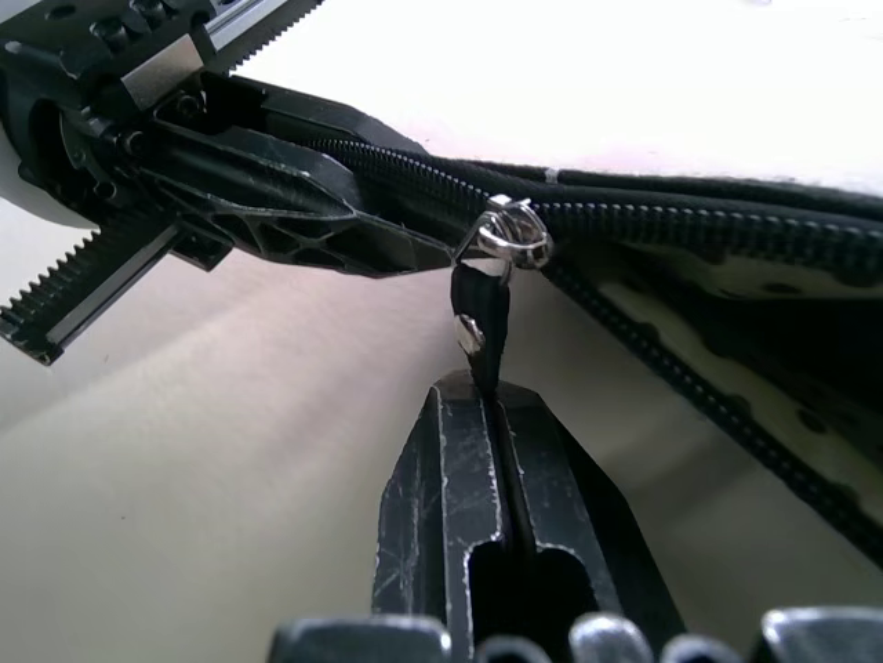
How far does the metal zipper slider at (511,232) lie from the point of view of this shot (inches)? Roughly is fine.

3 in

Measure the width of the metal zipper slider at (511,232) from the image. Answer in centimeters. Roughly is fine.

1 cm

